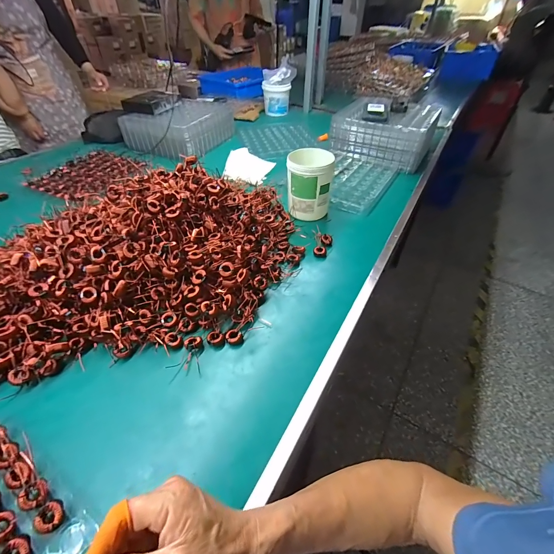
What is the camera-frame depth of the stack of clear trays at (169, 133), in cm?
104.5
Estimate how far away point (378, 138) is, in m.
0.885
